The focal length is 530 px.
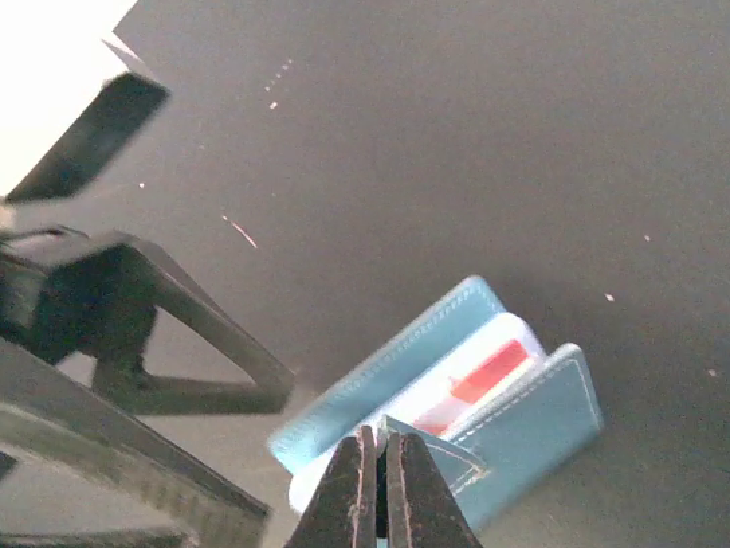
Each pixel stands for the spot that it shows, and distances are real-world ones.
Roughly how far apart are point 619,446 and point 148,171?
0.35 meters

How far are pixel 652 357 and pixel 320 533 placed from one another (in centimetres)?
18.8

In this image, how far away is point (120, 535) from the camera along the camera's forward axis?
0.12m

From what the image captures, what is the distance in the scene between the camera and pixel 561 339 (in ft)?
0.73

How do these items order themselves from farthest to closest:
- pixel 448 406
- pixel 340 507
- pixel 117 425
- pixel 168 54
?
pixel 168 54, pixel 448 406, pixel 117 425, pixel 340 507

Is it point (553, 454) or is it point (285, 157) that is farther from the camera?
point (285, 157)

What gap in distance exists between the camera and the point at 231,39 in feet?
1.42

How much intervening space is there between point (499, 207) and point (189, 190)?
216 mm

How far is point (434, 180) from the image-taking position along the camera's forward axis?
0.29m

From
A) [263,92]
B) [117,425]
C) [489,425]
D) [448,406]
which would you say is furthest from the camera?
[263,92]

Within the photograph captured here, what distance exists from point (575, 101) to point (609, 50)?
0.04m

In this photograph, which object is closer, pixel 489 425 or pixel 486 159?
pixel 489 425

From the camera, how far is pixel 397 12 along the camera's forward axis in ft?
1.19

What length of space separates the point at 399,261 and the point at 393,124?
0.310ft

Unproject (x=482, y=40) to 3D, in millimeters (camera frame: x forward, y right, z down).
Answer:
(320, 72, -142)

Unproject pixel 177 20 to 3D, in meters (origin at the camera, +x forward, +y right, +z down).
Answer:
(0.484, -0.173, -0.234)

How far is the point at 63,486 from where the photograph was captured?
29.0cm

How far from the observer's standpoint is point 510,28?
31.6cm

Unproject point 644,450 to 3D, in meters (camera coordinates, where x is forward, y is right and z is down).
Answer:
(0.194, 0.105, 0.066)

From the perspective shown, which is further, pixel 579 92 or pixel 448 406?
pixel 579 92

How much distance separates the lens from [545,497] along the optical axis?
7.85 inches

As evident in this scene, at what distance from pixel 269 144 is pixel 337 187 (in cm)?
7.3

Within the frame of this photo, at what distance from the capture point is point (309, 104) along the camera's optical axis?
1.168 ft
